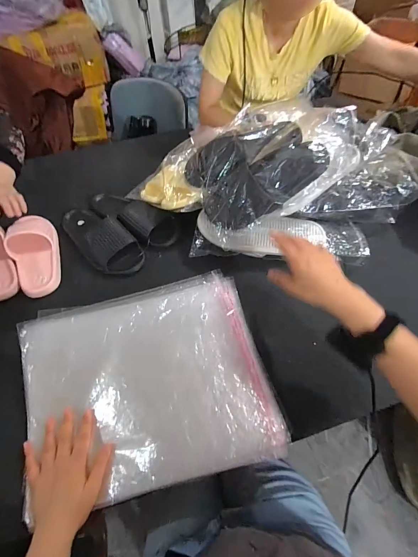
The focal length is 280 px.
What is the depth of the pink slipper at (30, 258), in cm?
67.2
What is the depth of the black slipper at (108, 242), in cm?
67.9
